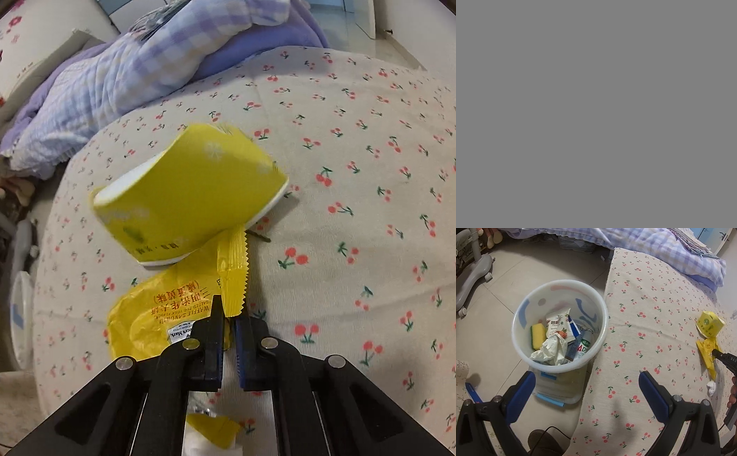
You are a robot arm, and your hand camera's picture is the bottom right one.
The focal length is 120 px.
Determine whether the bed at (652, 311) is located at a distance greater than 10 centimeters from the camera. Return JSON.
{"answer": true}
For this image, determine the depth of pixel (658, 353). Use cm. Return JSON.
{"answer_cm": 20.6}
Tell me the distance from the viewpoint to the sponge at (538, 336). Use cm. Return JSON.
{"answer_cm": 25.3}
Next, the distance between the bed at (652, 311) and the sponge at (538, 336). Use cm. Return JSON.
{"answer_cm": 25.2}
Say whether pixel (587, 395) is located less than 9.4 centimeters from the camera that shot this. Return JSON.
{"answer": false}
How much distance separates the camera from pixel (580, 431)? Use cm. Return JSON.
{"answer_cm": 15.8}
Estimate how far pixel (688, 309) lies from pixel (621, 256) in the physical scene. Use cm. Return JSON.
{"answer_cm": 25.2}
